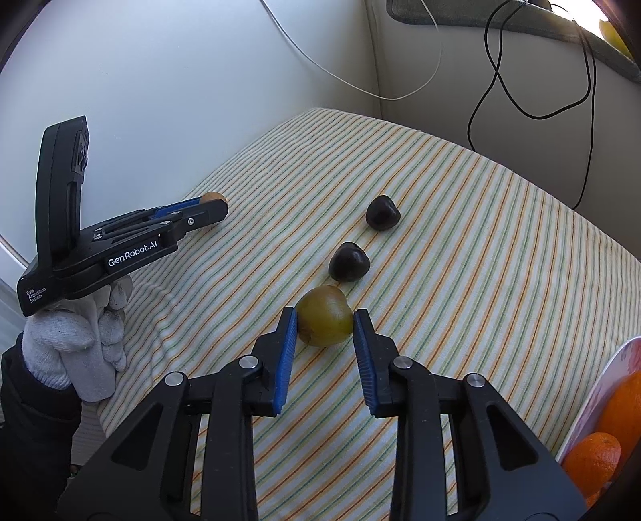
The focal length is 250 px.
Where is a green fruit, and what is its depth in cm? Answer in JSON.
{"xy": [323, 314], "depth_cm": 11.4}
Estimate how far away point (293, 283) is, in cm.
15.7
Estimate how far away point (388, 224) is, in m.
0.16
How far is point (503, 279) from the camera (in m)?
0.12
